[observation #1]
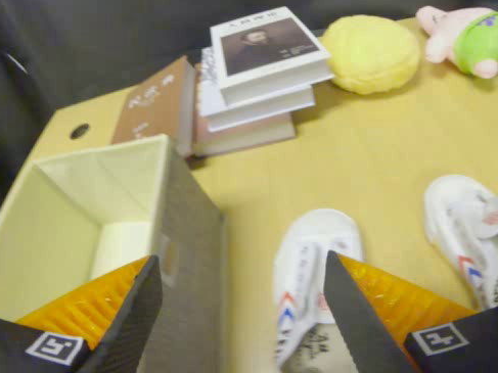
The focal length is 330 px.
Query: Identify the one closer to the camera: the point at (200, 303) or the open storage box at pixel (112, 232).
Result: the point at (200, 303)
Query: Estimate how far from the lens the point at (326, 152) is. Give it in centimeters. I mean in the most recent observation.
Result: 46.6 cm
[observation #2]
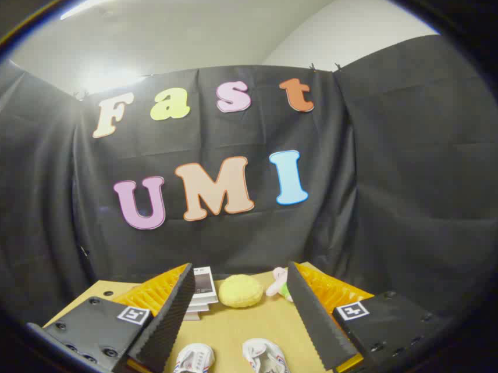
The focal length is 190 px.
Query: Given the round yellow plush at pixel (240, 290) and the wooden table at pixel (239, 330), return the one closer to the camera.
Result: the wooden table
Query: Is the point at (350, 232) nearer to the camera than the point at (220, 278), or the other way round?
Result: the point at (220, 278)
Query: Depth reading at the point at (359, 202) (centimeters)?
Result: 103.7 cm
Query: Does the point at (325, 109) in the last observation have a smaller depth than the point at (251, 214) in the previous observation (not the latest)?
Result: no
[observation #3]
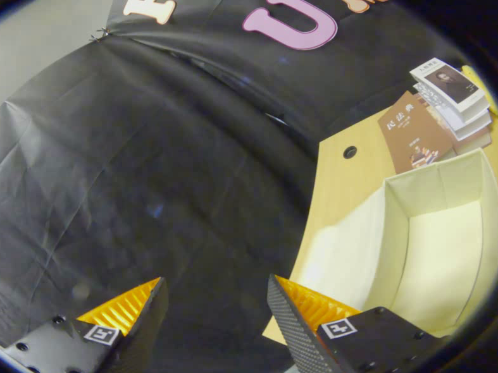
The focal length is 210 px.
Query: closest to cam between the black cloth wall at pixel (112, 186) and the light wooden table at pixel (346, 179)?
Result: the black cloth wall
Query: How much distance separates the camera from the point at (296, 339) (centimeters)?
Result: 7.3 cm
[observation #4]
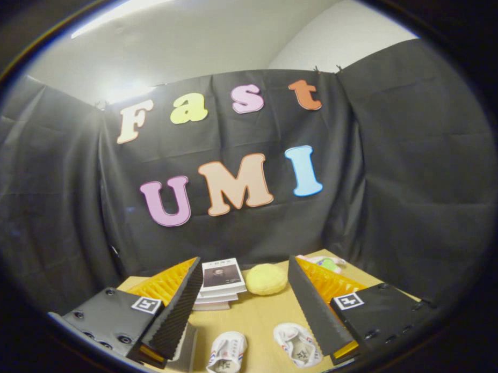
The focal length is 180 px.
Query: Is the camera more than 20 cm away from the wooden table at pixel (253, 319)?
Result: yes
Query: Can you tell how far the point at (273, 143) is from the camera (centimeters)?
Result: 100.3 cm
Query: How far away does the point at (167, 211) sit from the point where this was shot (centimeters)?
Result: 96.3 cm
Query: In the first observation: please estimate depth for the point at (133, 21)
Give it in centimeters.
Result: 78.7 cm
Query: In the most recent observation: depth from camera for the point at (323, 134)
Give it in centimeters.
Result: 102.3 cm
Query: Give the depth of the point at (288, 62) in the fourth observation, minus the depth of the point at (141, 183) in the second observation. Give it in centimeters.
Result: 68.9 cm
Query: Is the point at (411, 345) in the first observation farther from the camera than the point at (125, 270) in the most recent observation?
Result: no
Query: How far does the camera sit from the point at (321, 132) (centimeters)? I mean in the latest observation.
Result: 102.2 cm
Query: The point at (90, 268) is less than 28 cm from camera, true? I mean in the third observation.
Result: no
